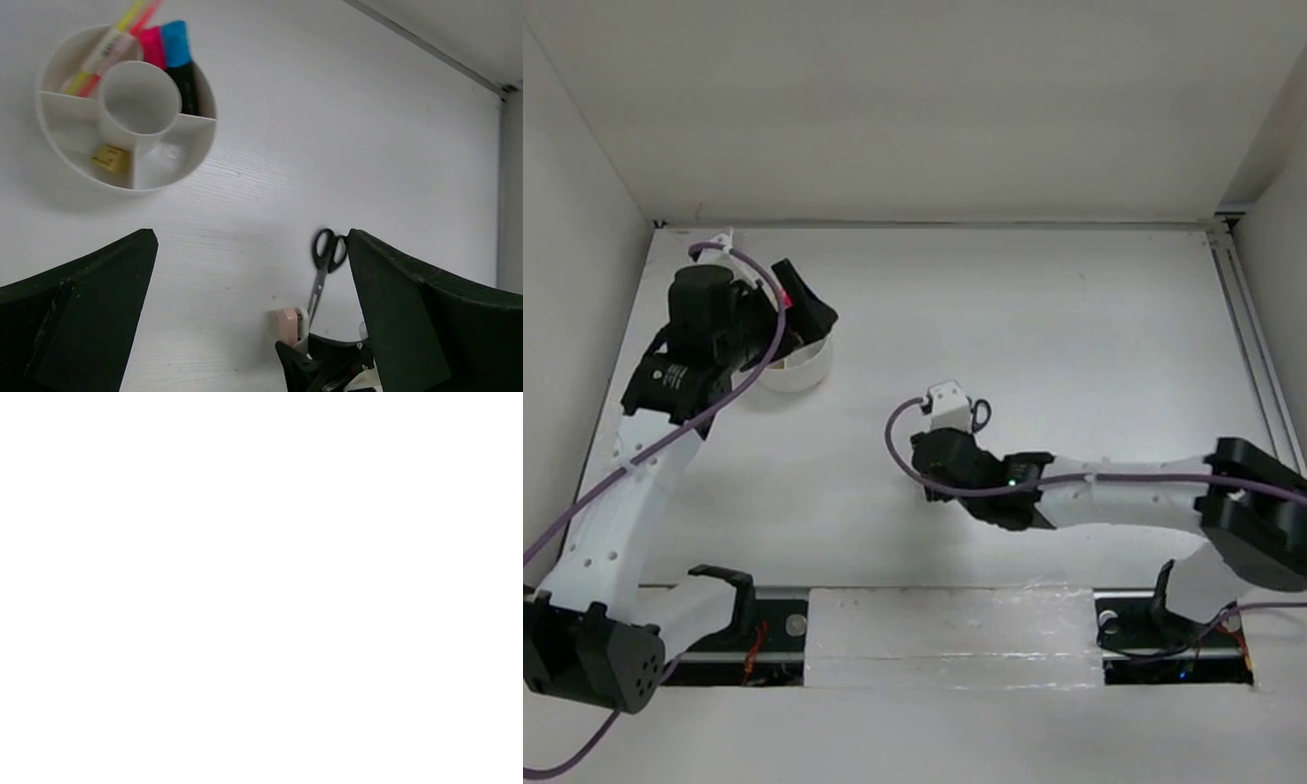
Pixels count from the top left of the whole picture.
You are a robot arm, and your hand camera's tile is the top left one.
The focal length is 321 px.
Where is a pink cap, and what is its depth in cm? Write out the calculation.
Position in the image: (151, 45)
Opposite edges: (142, 50), (162, 47)
Span in the image = √((162 − 142)² + (50 − 47)²) = 20 px
True span ≈ 1.8 cm
Depth = focal length × true span ÷ span in the image = 321 × 1.8 ÷ 20 = 28.9 cm
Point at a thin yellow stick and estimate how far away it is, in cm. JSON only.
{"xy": [135, 15], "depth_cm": 27.0}
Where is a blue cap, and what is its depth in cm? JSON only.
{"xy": [176, 45], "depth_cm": 27.8}
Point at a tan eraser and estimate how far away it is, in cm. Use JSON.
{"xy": [109, 157], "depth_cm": 29.7}
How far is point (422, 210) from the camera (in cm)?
59.9
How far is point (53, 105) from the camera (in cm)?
25.2
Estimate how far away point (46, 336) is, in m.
0.075
